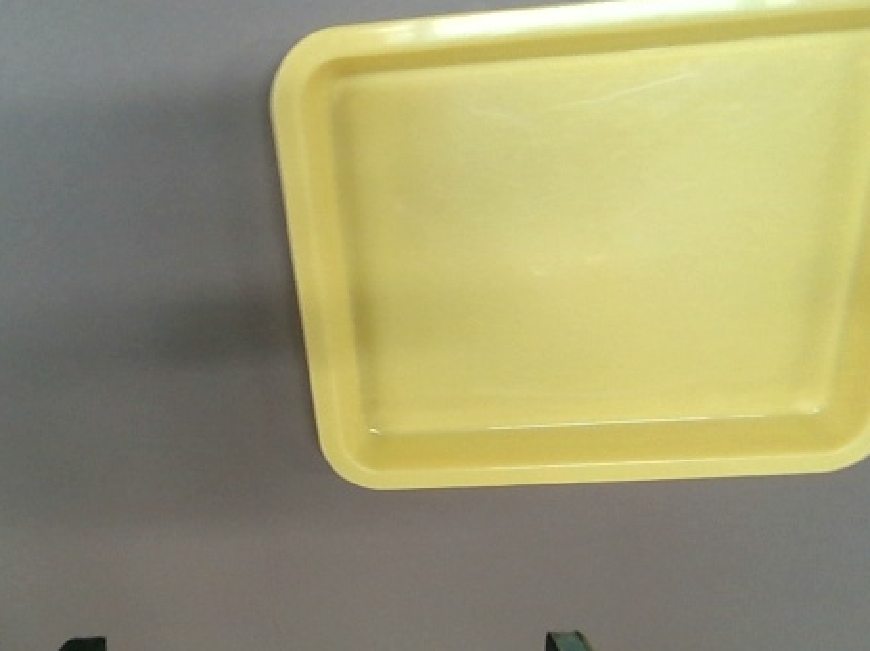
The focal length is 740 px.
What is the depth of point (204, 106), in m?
0.396
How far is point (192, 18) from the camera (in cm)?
37.7
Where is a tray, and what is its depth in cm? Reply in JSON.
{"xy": [317, 280], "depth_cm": 40.7}
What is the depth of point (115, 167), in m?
0.413
